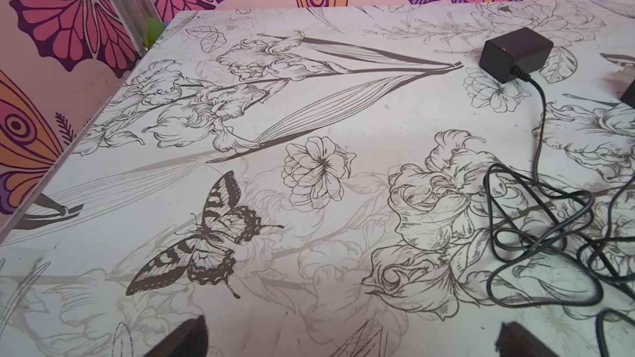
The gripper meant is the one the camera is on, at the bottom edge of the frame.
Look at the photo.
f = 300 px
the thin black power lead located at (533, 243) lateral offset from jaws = right by 4in
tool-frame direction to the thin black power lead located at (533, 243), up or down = down
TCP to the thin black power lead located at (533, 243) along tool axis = 3in
